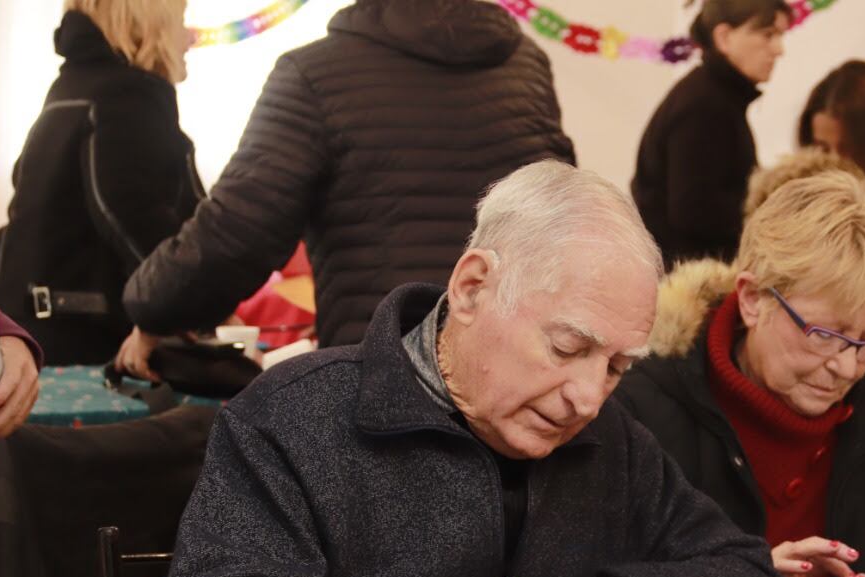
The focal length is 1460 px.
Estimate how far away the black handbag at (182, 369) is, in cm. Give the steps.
Edges: (107, 365), (253, 379)
Actual size ≈ 37.4 cm
Size in the image = sqrt((253 - 107)^2 + (379 - 365)^2) = 147 px
Depth = focal length * actual size / size in the image = 1460 * 37.4 / 147 = 371.5 cm
